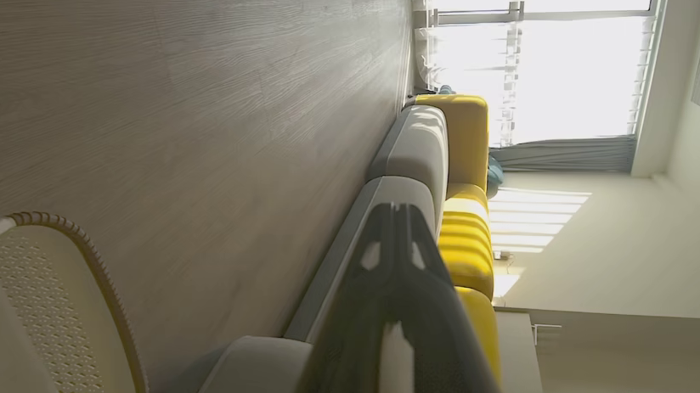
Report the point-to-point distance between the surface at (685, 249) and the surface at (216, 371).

3.48m

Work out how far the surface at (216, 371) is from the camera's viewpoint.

The camera is 0.69m from the surface at (216, 371).

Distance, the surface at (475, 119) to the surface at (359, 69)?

1.45m

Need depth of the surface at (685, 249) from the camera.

Its depth is about 2.83m.

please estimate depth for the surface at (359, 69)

Somewhere near 1.93m.

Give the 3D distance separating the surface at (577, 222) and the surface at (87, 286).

About 3.51m apart.

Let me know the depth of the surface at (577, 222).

Somewhere near 3.23m.

